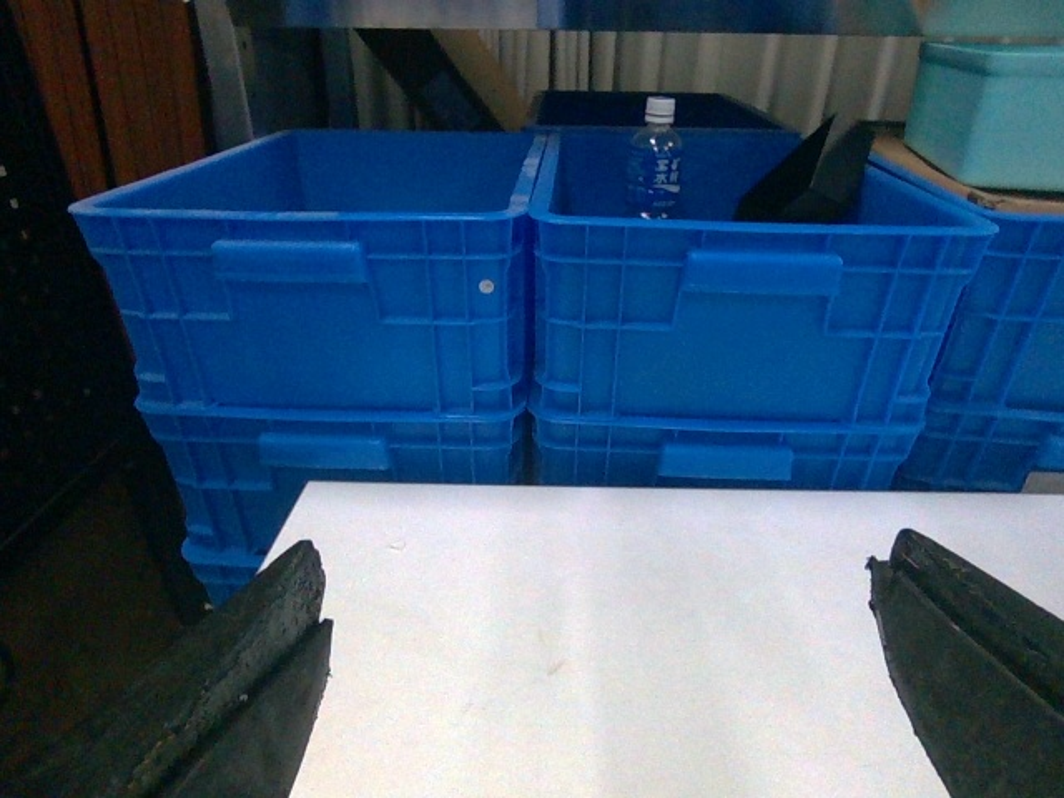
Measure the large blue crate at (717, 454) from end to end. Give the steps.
Real span ~ 29.3 cm
Opposite edges: (536, 445), (897, 464)
Apparent span = sqrt((897 - 536)**2 + (464 - 445)**2) = 361 px
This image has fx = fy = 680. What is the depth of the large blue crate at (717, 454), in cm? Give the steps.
Depth = focal length * real span / apparent span = 680 * 29.3 / 361 = 55.2 cm
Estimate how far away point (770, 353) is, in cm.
49.1
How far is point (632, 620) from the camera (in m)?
0.419
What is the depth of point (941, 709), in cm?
8.9
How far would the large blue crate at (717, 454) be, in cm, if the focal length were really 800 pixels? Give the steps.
Depth = focal length * real span / apparent span = 800 * 29.3 / 361 = 64.9 cm
